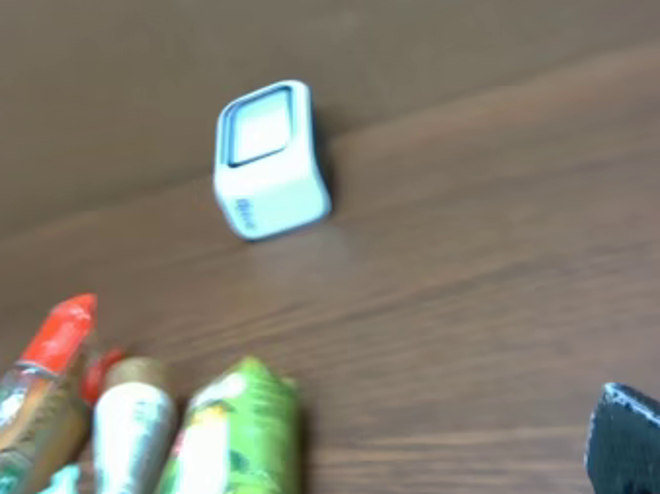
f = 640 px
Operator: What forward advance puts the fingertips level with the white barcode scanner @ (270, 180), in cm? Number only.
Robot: 41.4
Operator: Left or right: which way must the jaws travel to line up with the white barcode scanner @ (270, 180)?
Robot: left
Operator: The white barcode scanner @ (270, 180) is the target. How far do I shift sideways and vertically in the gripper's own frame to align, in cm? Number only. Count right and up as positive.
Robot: -1.1, -14.7
